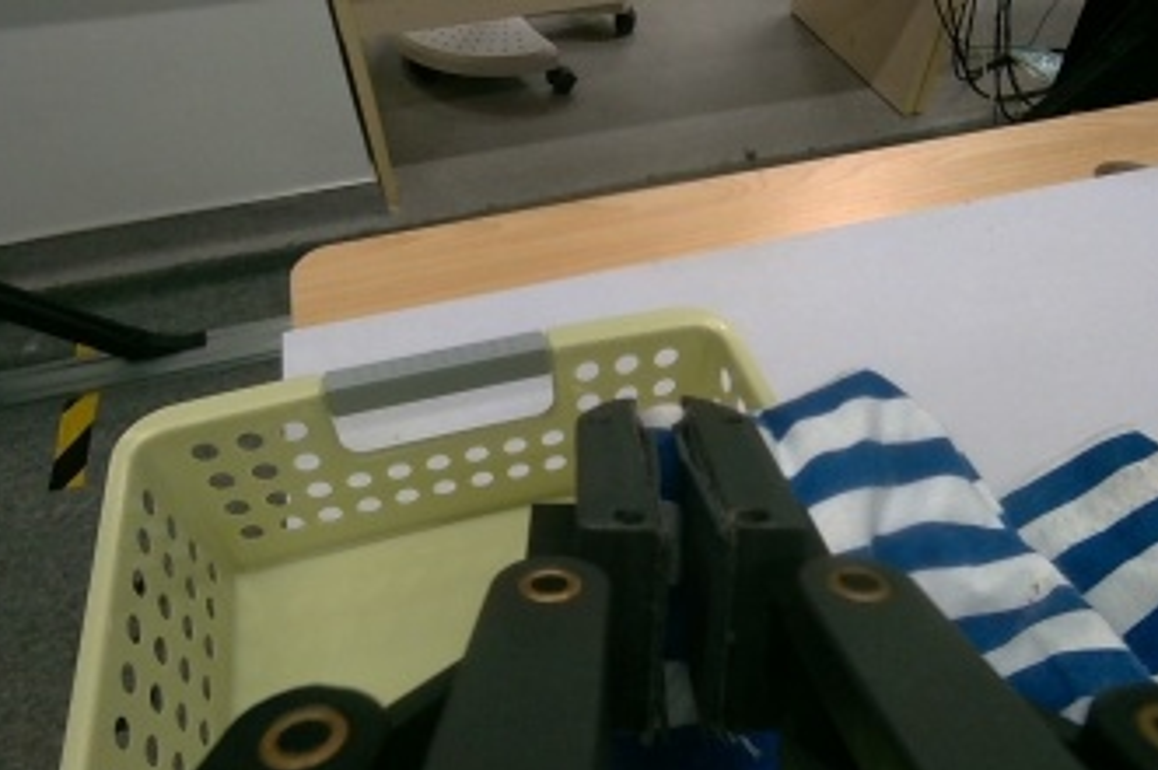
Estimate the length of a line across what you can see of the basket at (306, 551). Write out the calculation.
Real size ≈ 21.7 cm
Edges: (79, 667), (699, 312)
Apparent size = √((699 - 79)² + (667 - 312)²) = 714 px
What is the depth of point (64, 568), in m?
1.006
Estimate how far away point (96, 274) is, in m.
1.319
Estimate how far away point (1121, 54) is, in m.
1.294
